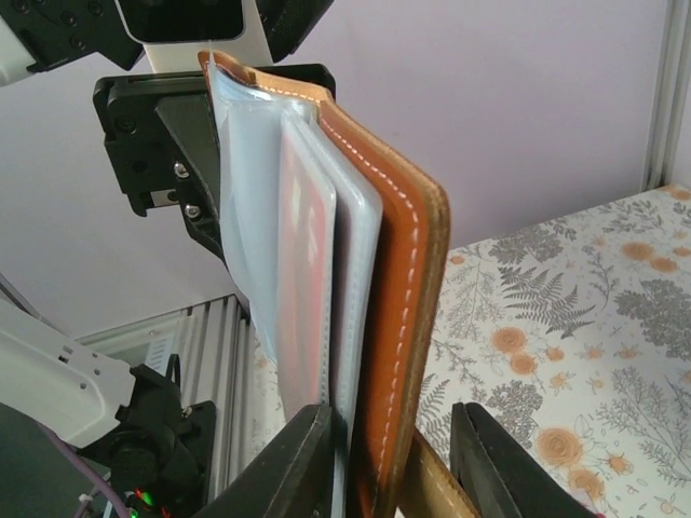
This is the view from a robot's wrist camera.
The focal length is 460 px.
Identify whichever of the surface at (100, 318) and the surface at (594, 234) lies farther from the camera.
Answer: It's the surface at (100, 318).
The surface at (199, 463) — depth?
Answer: 520 mm, roughly.
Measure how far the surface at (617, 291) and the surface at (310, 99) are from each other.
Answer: It's about 585 mm.
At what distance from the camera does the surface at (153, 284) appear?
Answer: That's 744 mm.
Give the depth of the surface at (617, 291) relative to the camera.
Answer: Somewhere near 562 mm.
